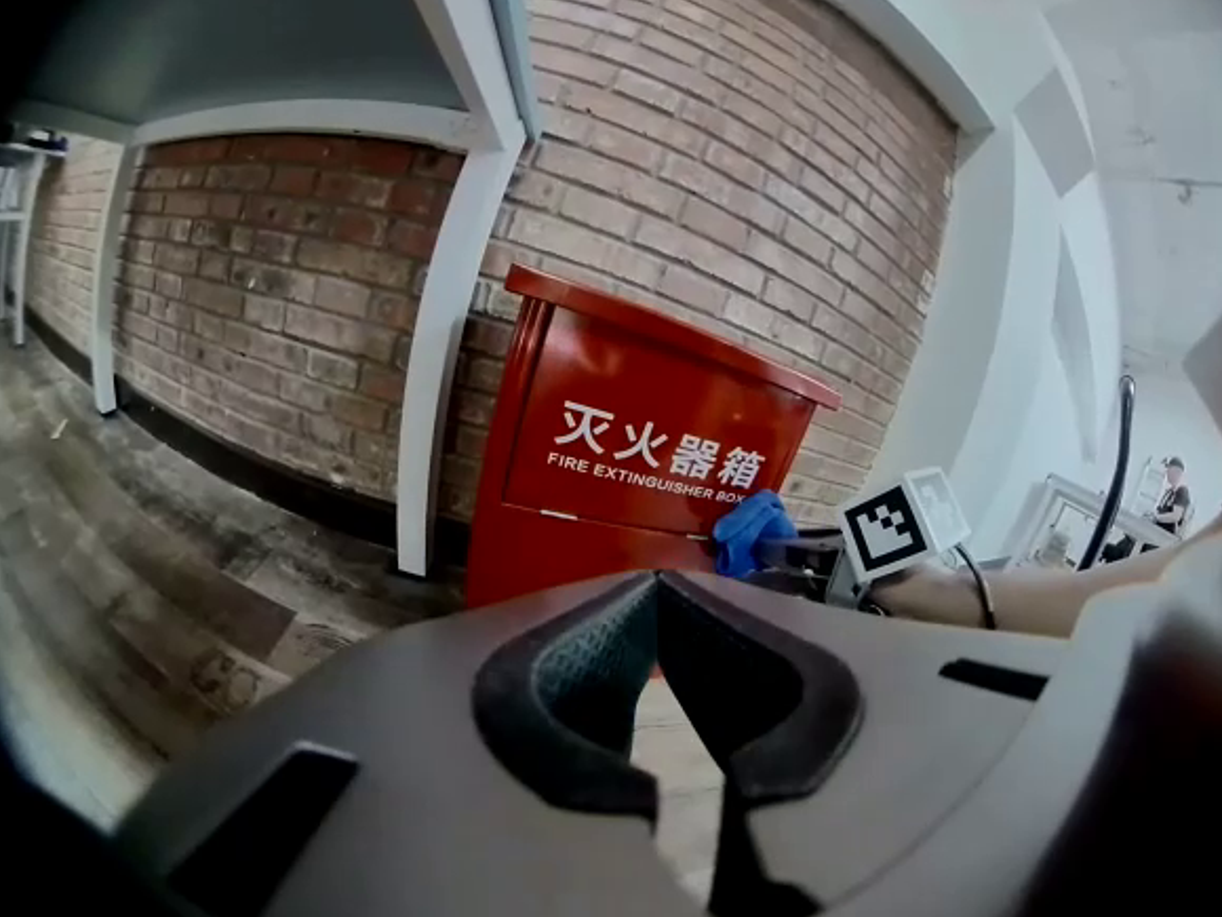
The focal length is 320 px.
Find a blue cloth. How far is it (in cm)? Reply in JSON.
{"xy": [757, 517], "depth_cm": 34.0}
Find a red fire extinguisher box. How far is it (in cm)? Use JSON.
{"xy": [637, 426], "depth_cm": 29.6}
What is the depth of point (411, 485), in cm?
40.3
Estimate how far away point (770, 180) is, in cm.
47.7
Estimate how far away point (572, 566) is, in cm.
32.8
